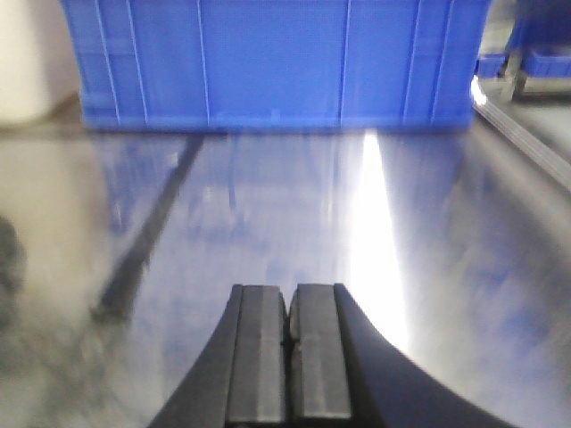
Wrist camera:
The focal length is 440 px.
Q1. Which of the surface at x=124, y=400 and the surface at x=107, y=80 is at the greater distance from the camera?
A1. The surface at x=107, y=80, I'd say.

Q2. Estimate the depth separation of the surface at x=174, y=36 relative to the surface at x=541, y=374.
A2. I'd say 0.233 metres.

Q3. Please report the distance between the lens and the surface at x=509, y=245.
A3. Approximately 0.293 metres.

Q4. Depth estimate for the surface at x=356, y=138, please.
A4. Roughly 0.459 metres from the viewpoint.

Q5. Has the surface at x=261, y=358 got more than 0.2 metres of space between it and the camera? Reply YES or NO.
A5. NO

